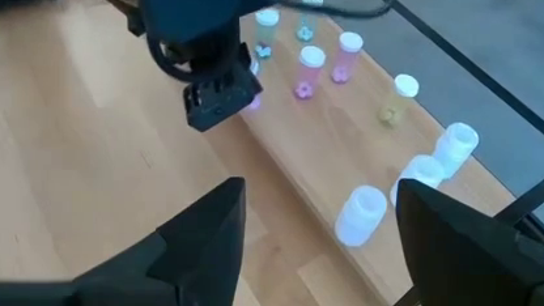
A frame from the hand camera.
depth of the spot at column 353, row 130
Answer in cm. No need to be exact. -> 48
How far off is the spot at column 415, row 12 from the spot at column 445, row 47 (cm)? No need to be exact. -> 27
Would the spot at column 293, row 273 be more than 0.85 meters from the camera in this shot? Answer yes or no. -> No
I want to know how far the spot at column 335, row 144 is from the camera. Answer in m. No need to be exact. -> 0.46
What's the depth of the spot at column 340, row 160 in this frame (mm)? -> 453
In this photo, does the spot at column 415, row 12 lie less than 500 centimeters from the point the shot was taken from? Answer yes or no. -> Yes
